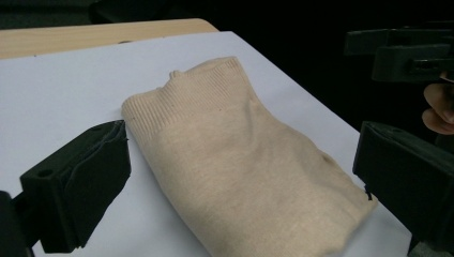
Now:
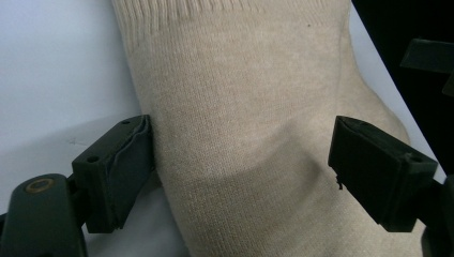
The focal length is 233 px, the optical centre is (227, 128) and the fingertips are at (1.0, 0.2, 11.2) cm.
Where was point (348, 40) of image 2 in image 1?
[258, 102]
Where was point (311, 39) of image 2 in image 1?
[222, 115]
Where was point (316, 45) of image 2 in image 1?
[226, 117]
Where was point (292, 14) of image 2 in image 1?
[209, 108]
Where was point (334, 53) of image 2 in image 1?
[240, 116]
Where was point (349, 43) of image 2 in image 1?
[260, 103]
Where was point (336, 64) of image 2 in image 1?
[242, 121]
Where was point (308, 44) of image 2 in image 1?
[220, 118]
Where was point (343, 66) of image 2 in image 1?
[255, 118]
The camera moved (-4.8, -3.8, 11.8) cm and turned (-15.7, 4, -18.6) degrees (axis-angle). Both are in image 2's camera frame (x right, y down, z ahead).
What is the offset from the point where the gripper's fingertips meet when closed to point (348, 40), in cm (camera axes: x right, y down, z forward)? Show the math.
Same point in image 1: (258, 102)
Lens distortion: small
With the camera's turn undone = (258, 102) rotated by (15.7, -4, 18.6) degrees = (261, 45)
Shift in x = 261 - 348 = -87 px
Pixels from centre = 261 - 227 = 34 px
Depth = (focal length * move right - pixels from centre * move ahead) / shift = (233 * (-4.8) - 34 * 11.8) / (-87) = (-1118.4 - 401.2) / (-87) = -1519.6 / (-87) = 17.5 cm
Right of the camera = (x - centre x) * depth / focal length = (348 - 227) * 17.5 / 233 = 9.1 cm
Down from the camera = (y - centre y) * depth / focal length = (40 - 128) * 17.5 / 233 = -6.6 cm
From the fingertips = (right, down, depth) - fingertips = (9.1, -6.6, 17.5) - (1.0, 0.2, 11.2) = (8.1, -6.8, 6.3) cm
Between the fingers? no
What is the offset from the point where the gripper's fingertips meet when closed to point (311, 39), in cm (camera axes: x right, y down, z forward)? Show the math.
Same point in image 1: (222, 115)
Lens distortion: small
With the camera's turn undone = (222, 115) rotated by (15.7, -4, 18.6) degrees = (221, 46)
Shift in x = 221 - 311 = -90 px
Pixels from centre = 221 - 227 = -6 px
Depth = (focal length * move right - pixels from centre * move ahead) / shift = (233 * (-4.8) - (-6) * 11.8) / (-90) = (-1118.4 - (-70.8)) / (-90) = -1047.6 / (-90) = 11.6 cm
Right of the camera = (x - centre x) * depth / focal length = (311 - 227) * 11.6 / 233 = 4.2 cm
Down from the camera = (y - centre y) * depth / focal length = (39 - 128) * 11.6 / 233 = -4.4 cm
From the fingertips = (right, down, depth) - fingertips = (4.2, -4.4, 11.6) - (1.0, 0.2, 11.2) = (3.2, -4.6, 0.4) cm
Between the fingers? no
